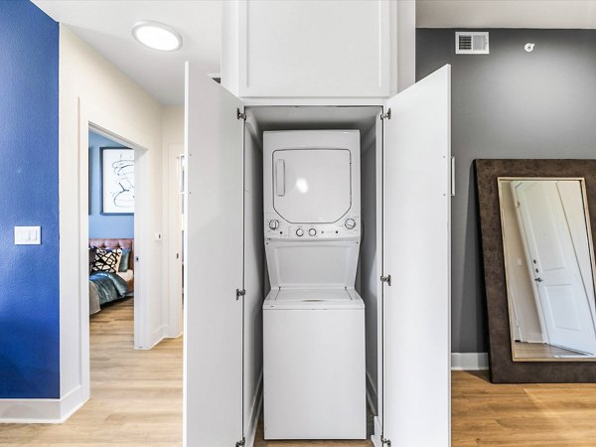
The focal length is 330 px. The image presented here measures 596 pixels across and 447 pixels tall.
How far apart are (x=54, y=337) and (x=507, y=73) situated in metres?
3.83

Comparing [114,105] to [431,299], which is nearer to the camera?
[431,299]

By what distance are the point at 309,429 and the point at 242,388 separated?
50 centimetres

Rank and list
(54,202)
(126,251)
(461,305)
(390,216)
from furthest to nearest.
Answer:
(126,251) → (461,305) → (54,202) → (390,216)

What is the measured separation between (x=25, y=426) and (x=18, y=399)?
18cm

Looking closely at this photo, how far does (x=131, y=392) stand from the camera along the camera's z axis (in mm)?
2498

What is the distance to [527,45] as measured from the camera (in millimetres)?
2652

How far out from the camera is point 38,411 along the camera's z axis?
2.13 meters

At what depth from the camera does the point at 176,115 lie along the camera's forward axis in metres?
3.73

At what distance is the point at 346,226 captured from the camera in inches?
81.4

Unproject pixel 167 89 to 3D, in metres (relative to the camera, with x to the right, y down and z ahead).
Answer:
(-1.29, -1.32, 3.29)

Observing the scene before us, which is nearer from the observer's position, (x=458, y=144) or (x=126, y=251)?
(x=458, y=144)

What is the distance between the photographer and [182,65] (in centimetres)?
276

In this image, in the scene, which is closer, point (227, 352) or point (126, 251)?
point (227, 352)

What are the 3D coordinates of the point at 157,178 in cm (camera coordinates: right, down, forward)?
(-151, -49, 358)

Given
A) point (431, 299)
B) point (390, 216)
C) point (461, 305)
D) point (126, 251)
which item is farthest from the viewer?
point (126, 251)

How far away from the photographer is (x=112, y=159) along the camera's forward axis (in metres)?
5.69

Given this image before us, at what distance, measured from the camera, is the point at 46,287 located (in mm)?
2146

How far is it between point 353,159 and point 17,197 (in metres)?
2.18

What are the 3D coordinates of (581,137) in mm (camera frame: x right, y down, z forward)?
(2296, -696, 2693)

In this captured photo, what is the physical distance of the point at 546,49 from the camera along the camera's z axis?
2.67 metres

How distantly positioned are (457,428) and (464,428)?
0.04 m

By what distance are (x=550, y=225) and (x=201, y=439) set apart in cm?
277
